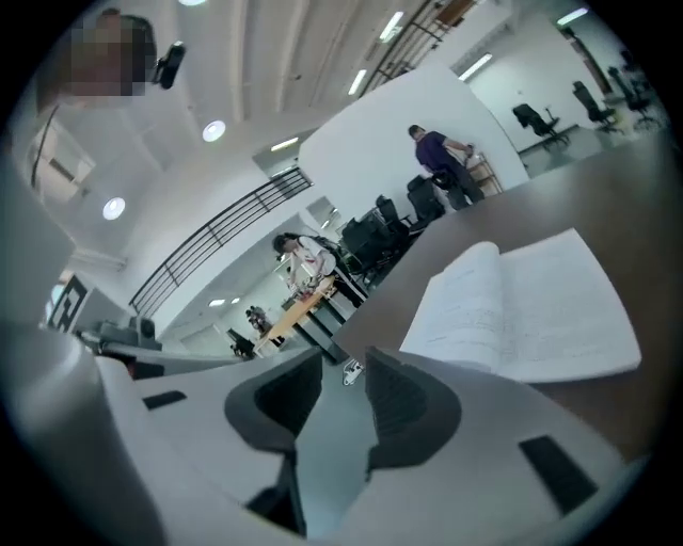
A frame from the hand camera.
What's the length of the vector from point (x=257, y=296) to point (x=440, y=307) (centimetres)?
The distance is about 823.8 centimetres.
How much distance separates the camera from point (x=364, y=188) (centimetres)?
Somewhere near 320.6 centimetres.
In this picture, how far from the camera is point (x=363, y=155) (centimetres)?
268.8 centimetres, roughly.
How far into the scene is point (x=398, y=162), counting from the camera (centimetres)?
Maybe 233.9 centimetres.
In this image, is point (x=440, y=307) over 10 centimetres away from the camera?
Yep.
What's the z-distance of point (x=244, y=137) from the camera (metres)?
3.979 metres.
